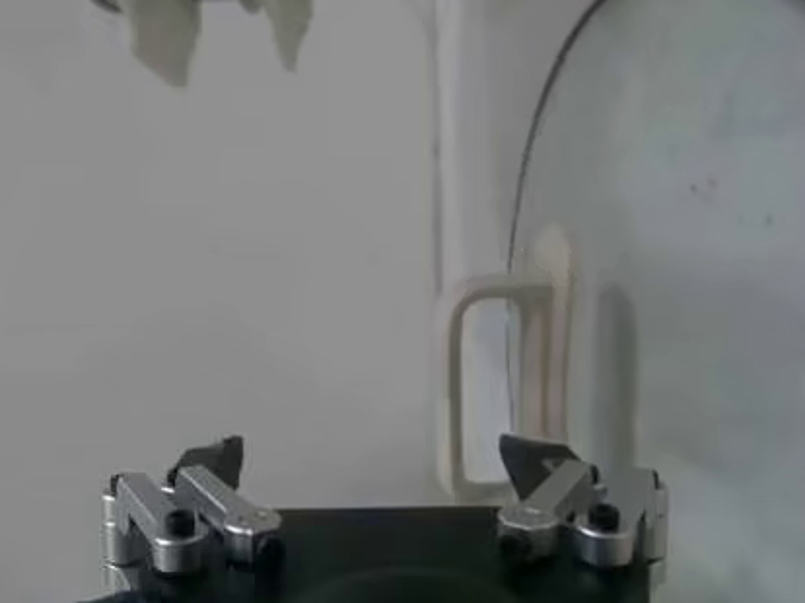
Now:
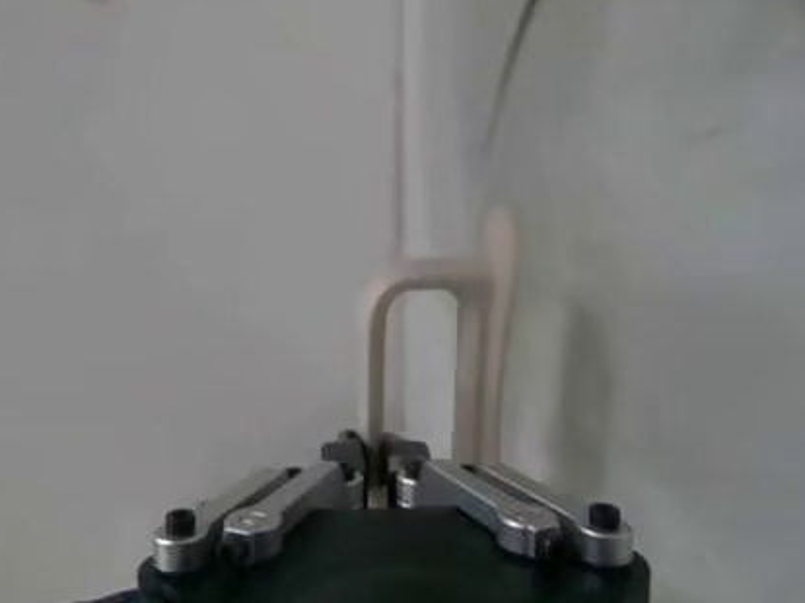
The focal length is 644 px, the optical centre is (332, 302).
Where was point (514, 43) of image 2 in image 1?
[545, 97]
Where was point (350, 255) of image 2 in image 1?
[396, 298]
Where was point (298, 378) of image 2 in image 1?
[348, 415]
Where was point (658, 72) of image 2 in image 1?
[666, 115]
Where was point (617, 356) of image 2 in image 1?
[646, 355]
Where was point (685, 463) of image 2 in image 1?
[708, 437]
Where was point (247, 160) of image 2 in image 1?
[299, 211]
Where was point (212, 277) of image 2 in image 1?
[267, 320]
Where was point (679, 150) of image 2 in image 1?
[686, 175]
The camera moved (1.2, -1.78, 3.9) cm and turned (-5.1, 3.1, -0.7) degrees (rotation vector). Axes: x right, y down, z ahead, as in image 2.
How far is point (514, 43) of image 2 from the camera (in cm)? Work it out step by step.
Match in image 1: (545, 97)
Lens distortion: small
Without the rotation = (545, 97) rotated by (5.1, -3.1, 0.7) degrees = (516, 38)
Parallax in y = 38 - 43 = -5 px, too small to triangulate
Depth by eye ≈ 27.3 cm
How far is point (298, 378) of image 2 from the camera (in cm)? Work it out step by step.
Match in image 1: (348, 415)
Lens distortion: small
Without the rotation = (348, 415) rotated by (5.1, -3.1, 0.7) degrees = (312, 357)
Parallax in y = 357 - 378 = -21 px
Pixels from centre = 357 - 302 = 55 px
Depth = (focal length * move down - pixels from centre * move ahead) / parallax = (644 * (-1.78) - 55 * 3.9) / (-21) = (-1146.32 - 214.5) / (-21) = -1360.82 / (-21) = 64.8 cm
